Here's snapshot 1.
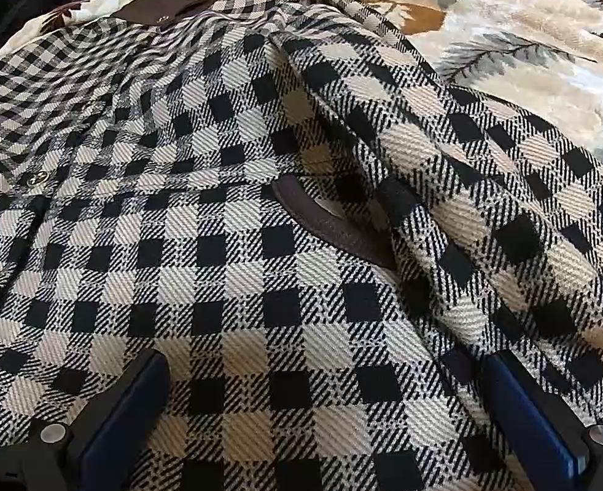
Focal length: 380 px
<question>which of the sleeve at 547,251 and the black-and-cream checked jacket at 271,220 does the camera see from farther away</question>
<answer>It's the black-and-cream checked jacket.</answer>
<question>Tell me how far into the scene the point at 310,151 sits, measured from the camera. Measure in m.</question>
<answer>About 0.16 metres.</answer>
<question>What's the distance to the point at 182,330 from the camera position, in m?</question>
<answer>That's 0.12 metres.</answer>
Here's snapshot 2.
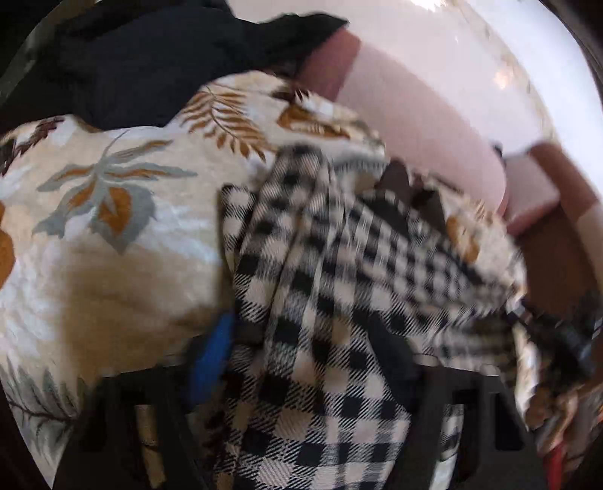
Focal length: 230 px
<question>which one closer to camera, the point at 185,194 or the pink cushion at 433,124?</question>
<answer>The point at 185,194 is closer.</answer>
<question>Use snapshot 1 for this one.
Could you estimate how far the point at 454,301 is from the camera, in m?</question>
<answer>Roughly 0.10 metres from the viewpoint.</answer>
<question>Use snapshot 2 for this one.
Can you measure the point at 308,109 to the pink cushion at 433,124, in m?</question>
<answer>Somewhere around 0.32 metres.</answer>
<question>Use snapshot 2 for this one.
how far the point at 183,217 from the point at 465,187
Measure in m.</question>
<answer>I get 0.69 metres.</answer>
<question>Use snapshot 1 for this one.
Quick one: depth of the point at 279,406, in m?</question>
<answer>0.10 metres, roughly.</answer>
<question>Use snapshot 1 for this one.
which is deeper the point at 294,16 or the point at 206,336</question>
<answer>The point at 294,16 is deeper.</answer>
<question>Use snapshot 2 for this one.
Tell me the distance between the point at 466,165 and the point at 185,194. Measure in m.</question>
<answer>Close to 0.67 metres.</answer>
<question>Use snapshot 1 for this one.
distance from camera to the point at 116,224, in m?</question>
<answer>The camera is 0.15 metres from the point at 116,224.</answer>
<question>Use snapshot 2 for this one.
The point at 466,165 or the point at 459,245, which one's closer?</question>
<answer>The point at 459,245 is closest.</answer>
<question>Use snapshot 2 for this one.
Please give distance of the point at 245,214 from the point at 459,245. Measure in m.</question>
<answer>That's roughly 0.42 metres.</answer>
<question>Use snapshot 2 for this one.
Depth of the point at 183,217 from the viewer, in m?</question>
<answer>Maybe 0.15 metres.</answer>
